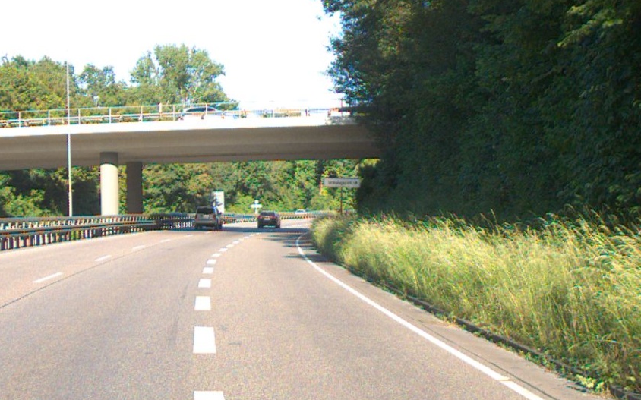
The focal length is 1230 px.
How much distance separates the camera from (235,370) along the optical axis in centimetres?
1178

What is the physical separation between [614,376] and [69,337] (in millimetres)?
6460

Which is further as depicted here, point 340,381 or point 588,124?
point 588,124

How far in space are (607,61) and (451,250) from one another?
14.2 feet

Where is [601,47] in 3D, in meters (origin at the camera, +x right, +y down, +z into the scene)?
(4.62, -2.41, 20.65)

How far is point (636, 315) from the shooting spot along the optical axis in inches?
434

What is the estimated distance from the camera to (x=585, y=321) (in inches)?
503

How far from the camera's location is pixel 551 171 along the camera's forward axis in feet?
85.1

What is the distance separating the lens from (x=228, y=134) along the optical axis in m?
78.2

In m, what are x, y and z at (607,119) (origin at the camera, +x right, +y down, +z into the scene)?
(4.97, -1.33, 21.68)

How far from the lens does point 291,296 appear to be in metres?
22.2

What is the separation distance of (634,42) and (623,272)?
11.8 meters

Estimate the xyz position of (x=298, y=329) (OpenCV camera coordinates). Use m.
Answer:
(-0.29, 1.62, 16.03)

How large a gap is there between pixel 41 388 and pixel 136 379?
0.97 m

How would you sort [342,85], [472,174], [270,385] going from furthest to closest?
[342,85], [472,174], [270,385]

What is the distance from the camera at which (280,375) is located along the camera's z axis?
37.8 feet

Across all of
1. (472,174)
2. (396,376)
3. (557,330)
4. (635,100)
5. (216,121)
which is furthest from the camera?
(216,121)

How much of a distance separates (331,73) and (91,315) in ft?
165

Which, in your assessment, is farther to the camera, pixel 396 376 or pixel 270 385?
pixel 396 376

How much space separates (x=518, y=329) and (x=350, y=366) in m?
3.54

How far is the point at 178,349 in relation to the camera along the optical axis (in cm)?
1344

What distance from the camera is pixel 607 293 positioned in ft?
39.9

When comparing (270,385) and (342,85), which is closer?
(270,385)
